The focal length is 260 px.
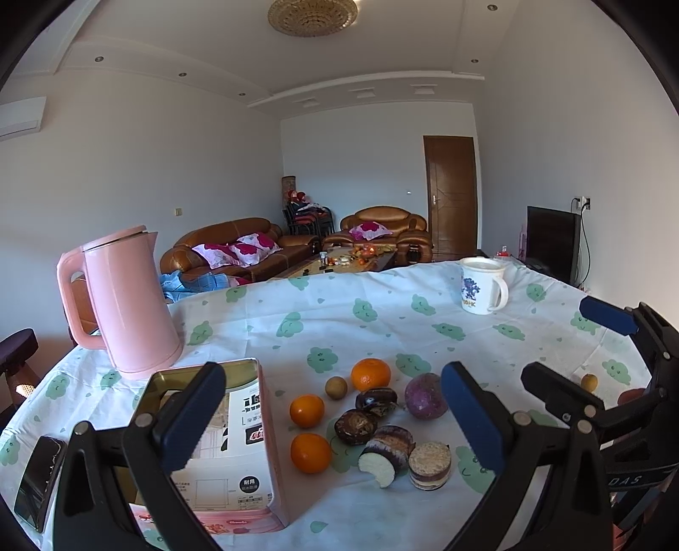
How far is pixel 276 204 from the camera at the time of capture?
14.223 ft

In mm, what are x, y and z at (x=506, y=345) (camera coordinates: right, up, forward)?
(277, -88, 338)

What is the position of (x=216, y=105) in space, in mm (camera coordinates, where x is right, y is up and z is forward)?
(-1615, 2573, 2662)

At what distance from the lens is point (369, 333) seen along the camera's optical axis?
0.420 meters

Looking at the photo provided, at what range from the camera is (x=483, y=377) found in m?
0.283

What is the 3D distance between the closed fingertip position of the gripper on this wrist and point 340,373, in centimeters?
21.2

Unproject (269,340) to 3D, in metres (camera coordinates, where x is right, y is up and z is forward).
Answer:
(-0.106, -0.086, 0.426)

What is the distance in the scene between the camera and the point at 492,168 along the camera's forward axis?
9.585 ft

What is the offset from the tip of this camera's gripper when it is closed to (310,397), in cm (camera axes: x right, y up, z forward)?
(-2.2, -7.7, 12.2)

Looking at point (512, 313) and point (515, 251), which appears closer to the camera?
point (512, 313)

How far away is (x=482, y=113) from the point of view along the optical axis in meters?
2.760

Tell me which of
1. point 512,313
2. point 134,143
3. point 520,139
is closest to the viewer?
point 512,313

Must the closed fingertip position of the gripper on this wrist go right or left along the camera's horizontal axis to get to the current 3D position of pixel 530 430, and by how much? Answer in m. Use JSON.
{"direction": "right", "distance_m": 0.062}

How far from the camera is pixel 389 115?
11.841 feet

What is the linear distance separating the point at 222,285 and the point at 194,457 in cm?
144.2

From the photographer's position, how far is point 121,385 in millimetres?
288

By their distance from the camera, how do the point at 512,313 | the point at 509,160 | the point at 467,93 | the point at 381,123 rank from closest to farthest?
the point at 512,313
the point at 509,160
the point at 467,93
the point at 381,123

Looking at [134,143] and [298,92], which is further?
[298,92]

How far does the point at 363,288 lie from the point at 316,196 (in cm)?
427.8

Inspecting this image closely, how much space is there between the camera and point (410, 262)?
3.112 meters

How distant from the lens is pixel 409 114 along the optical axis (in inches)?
137.88

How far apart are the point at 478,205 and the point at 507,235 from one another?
1.172 meters

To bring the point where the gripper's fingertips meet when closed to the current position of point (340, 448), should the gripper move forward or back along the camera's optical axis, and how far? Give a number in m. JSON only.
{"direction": "forward", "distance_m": 0.085}

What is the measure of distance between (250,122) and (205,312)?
4173mm

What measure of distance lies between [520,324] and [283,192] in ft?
15.484

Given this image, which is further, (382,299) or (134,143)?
(134,143)

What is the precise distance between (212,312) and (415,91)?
14.182 ft
